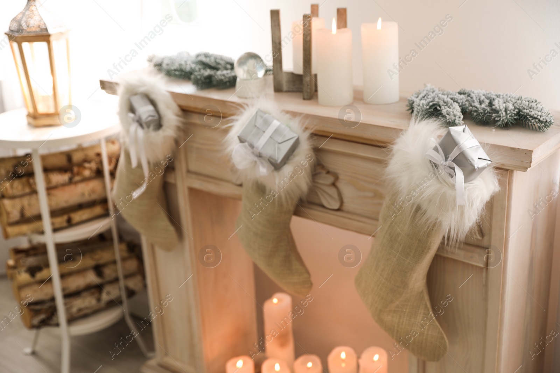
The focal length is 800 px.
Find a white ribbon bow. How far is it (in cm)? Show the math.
Position in the image: (140, 153)
Edge pixels: (134, 114), (141, 193)
Span in pixels = √((141 - 134)² + (193 - 114)²) = 79 px
Actual span ≈ 17.9 cm
Distance from the camera = focal length · actual span / span in pixels = 800 · 17.9 / 79 = 181.3 cm
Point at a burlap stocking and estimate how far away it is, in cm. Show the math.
Position in the image: (417, 240)
Edge pixels: (399, 349), (435, 123)
Span in pixels = √((435 - 399)² + (349 - 123)²) = 229 px
Actual span ≈ 41.8 cm
Distance from the camera = focal length · actual span / span in pixels = 800 · 41.8 / 229 = 146.0 cm
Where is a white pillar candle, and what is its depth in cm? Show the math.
Position in the image: (334, 66)
Edge pixels: (333, 19), (335, 105)
Span in pixels = √((335 - 333)² + (105 - 19)²) = 86 px
Actual span ≈ 17.4 cm
Distance from the camera = focal length · actual span / span in pixels = 800 · 17.4 / 86 = 161.9 cm
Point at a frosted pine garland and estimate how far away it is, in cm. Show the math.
Position in the image: (480, 108)
Edge pixels: (408, 100), (554, 117)
Span in pixels = √((554 - 408)² + (117 - 100)²) = 147 px
Actual span ≈ 26.9 cm
Distance from the camera = focal length · actual span / span in pixels = 800 · 26.9 / 147 = 146.4 cm
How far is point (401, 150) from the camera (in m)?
1.42
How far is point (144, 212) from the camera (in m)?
1.94
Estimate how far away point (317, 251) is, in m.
2.10
